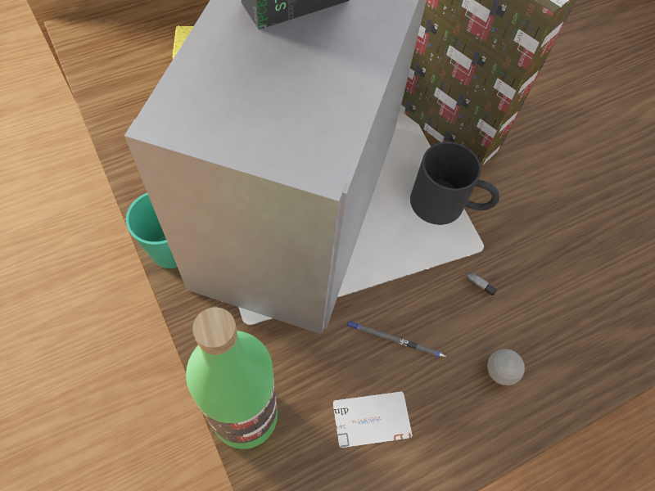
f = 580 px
### How far back from the lens is the mug seen at <450, 173>? Use meters. Answer in a sentence.
From where the picture was taken, the mug seen at <450, 173> is about 0.822 meters away.

### Looking at this photo, what's the depth of the pen seen at <395, 339>? Use meters. Answer in a sentence.
In camera coordinates, the pen seen at <395, 339> has a depth of 0.725 meters.

### What is the distance between the pen seen at <395, 339> and the card seen at <372, 419>, measured point to point? Use meters. Answer in a sentence.
The Euclidean distance from the pen seen at <395, 339> to the card seen at <372, 419> measures 0.102 meters.

### Can you tell how far the point at <103, 374> is from the camera? Use meters. Answer in a sentence.
The camera sees the point at <103, 374> at a depth of 1.317 meters.

